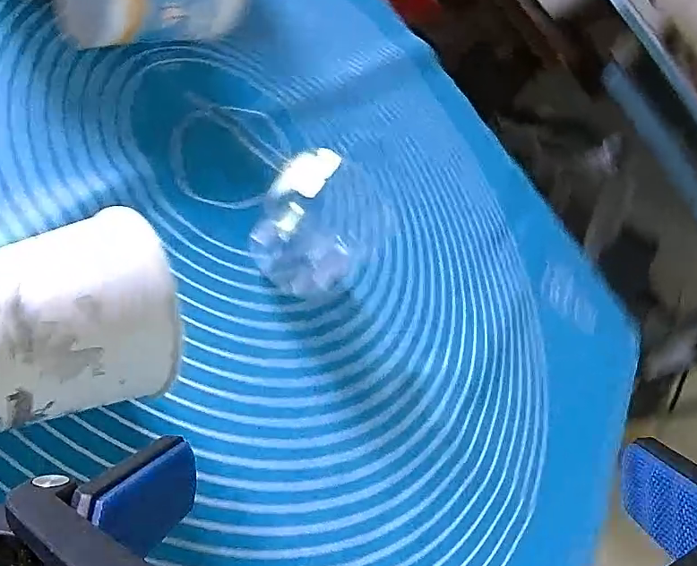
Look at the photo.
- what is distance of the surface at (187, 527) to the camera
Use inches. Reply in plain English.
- 9.5 inches.
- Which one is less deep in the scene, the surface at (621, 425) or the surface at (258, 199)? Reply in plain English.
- the surface at (258, 199)
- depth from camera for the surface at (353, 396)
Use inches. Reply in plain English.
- Its depth is about 13.2 inches.
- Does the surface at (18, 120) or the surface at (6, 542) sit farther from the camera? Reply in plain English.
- The more distant is the surface at (18, 120).
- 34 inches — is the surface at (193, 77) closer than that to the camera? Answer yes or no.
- yes
